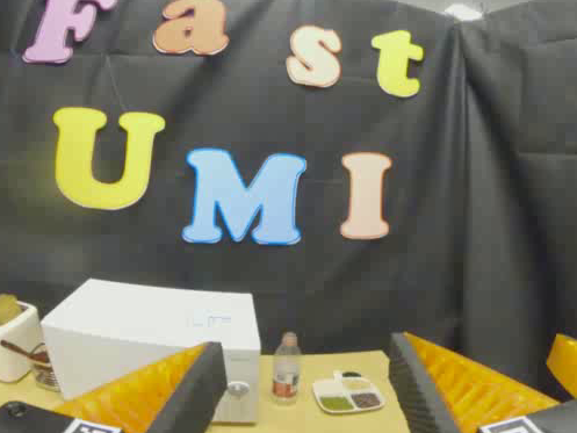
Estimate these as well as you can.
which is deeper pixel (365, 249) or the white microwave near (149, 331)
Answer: pixel (365, 249)
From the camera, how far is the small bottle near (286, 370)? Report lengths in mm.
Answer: 820
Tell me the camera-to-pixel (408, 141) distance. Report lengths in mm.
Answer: 1260
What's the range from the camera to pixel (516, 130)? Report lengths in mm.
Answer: 1017
